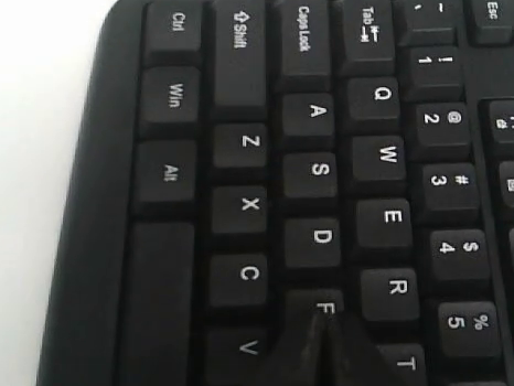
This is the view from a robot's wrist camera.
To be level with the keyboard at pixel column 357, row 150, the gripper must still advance 5 centimeters.
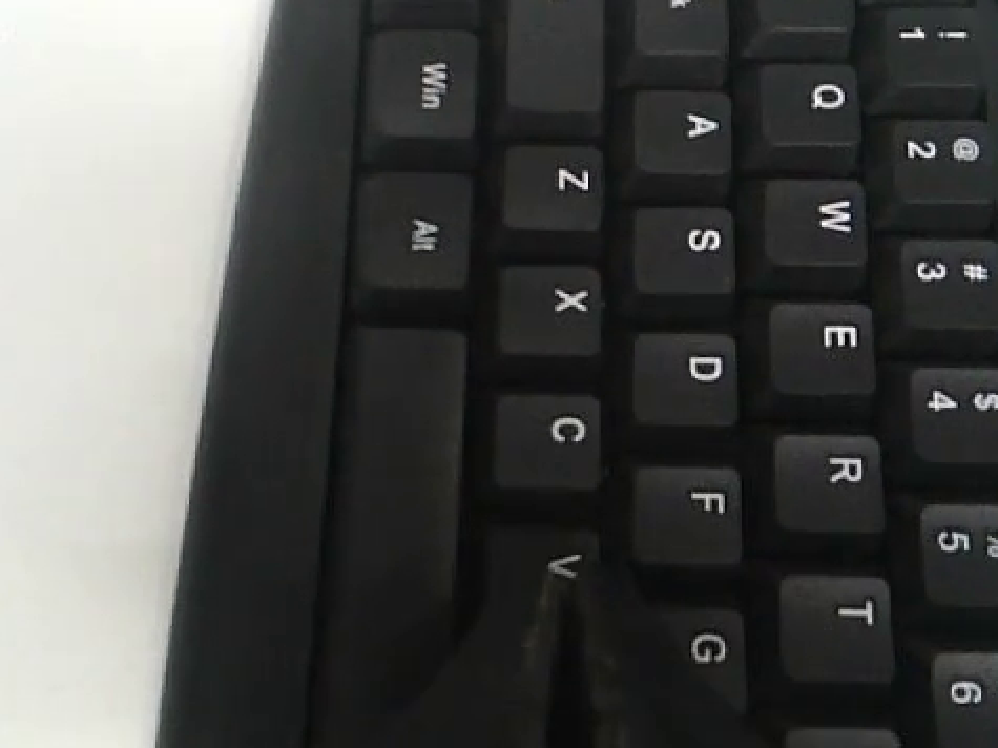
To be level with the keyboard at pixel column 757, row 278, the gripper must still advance 4 centimeters.
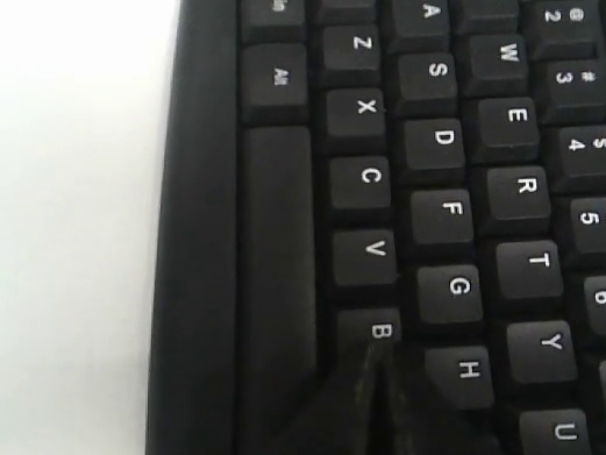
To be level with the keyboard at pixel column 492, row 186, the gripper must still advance 3 centimeters.
